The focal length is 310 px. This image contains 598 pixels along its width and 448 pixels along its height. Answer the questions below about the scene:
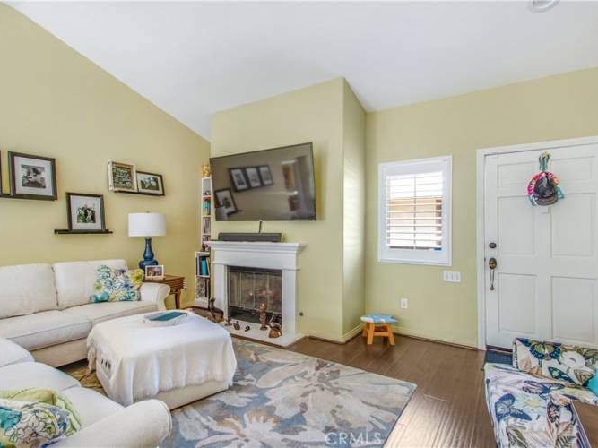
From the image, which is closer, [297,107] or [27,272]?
[27,272]

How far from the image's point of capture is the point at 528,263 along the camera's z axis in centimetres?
307

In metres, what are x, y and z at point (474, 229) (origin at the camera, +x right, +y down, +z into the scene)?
(1.83, 0.06, 3.29)

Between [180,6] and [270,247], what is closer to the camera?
[180,6]

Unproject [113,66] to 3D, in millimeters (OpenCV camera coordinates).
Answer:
(-2312, -1958, 3873)

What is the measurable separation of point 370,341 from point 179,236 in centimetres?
319

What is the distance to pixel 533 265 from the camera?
3045 mm

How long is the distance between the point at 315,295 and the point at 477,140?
2402 millimetres

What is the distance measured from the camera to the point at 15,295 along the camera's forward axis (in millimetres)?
2797

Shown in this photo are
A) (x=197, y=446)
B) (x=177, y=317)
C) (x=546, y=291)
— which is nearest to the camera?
(x=197, y=446)

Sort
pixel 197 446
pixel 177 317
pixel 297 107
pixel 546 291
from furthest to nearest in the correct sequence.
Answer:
pixel 297 107, pixel 546 291, pixel 177 317, pixel 197 446

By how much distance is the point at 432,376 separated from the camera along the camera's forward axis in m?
2.66

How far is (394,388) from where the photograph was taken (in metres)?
2.44

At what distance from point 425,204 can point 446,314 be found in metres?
1.22

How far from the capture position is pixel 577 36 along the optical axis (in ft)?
8.45

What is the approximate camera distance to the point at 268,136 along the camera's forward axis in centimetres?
395

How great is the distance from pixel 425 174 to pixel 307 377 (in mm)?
2472

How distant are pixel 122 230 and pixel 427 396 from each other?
3.93m

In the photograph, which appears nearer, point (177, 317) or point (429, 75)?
point (177, 317)

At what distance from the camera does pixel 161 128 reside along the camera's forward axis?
4.59 m

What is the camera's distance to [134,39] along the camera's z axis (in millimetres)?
3399

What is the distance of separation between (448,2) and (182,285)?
13.3ft

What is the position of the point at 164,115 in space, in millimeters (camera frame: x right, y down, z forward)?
(-1994, -1613, 4617)
